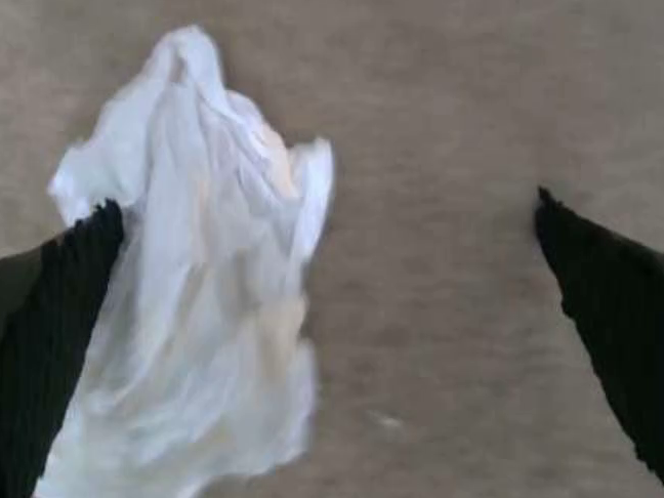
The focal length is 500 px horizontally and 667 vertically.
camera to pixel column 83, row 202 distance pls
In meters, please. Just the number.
0.129
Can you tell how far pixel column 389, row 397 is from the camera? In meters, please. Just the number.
0.127
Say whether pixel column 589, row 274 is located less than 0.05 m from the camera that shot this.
nope
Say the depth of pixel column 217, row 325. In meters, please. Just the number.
0.119
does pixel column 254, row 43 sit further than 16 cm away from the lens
nope
